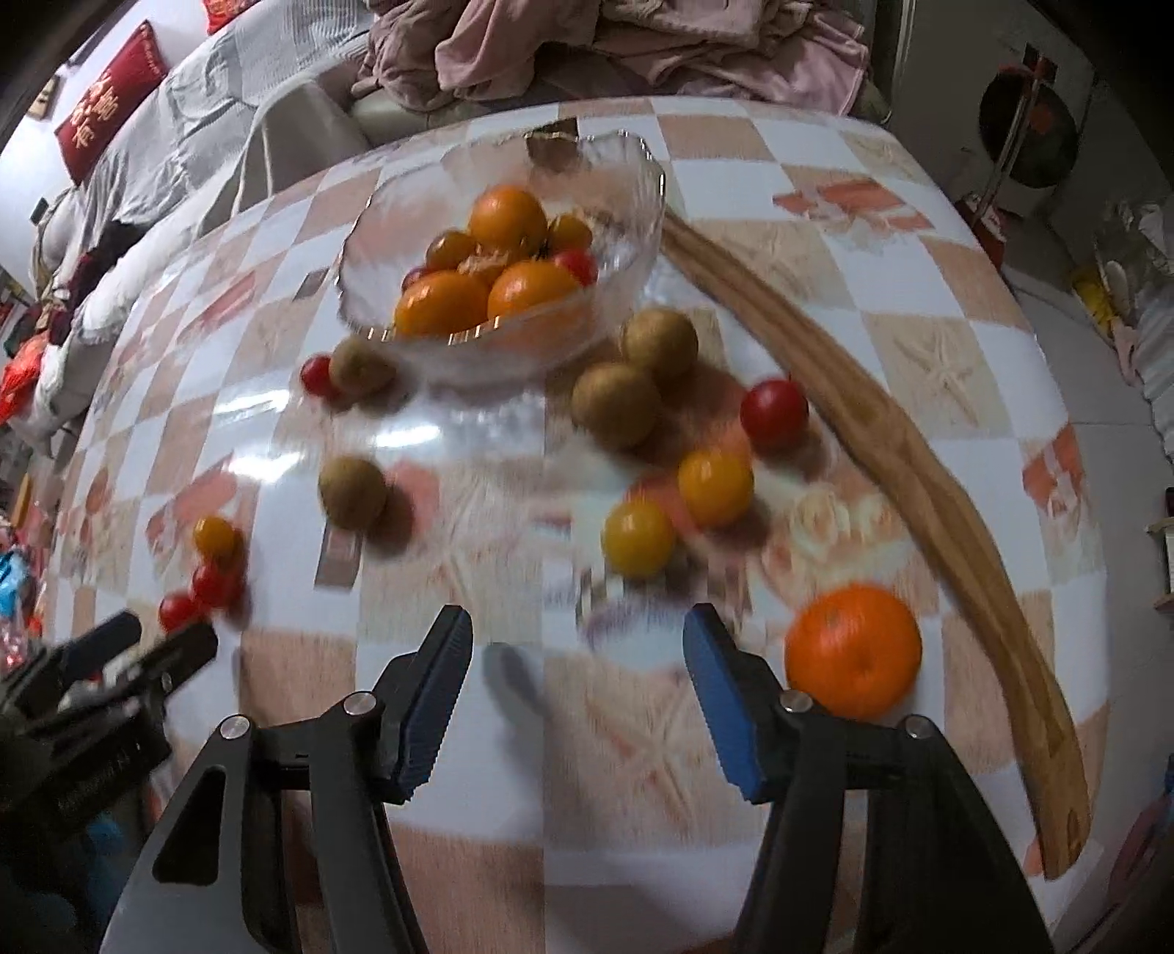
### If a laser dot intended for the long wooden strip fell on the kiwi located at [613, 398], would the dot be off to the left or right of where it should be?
left

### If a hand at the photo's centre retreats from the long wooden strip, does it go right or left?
left

